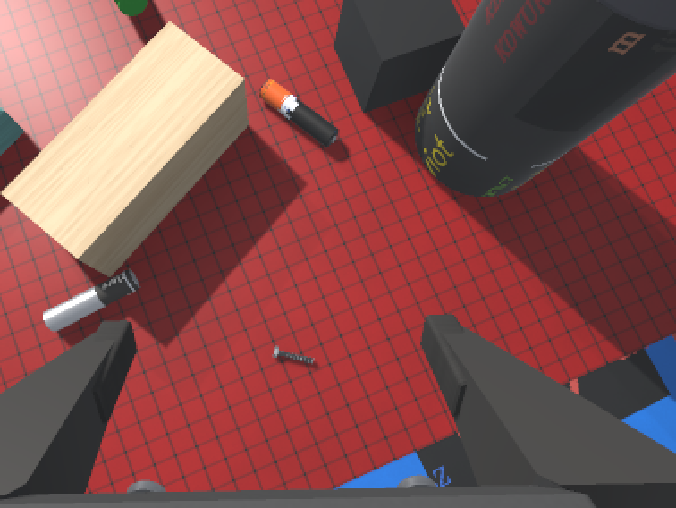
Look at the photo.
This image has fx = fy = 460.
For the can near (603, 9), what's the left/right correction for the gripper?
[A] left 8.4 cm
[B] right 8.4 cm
[B] right 8.4 cm

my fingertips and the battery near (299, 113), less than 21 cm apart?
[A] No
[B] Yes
[B] Yes

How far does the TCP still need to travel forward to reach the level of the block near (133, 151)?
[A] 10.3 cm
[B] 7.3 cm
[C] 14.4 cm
[A] 10.3 cm

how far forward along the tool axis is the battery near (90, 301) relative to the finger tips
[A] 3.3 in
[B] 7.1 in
[A] 3.3 in

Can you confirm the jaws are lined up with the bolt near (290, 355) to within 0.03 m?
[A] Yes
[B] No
[B] No

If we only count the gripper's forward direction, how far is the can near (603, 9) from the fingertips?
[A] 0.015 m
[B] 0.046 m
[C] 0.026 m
[B] 0.046 m

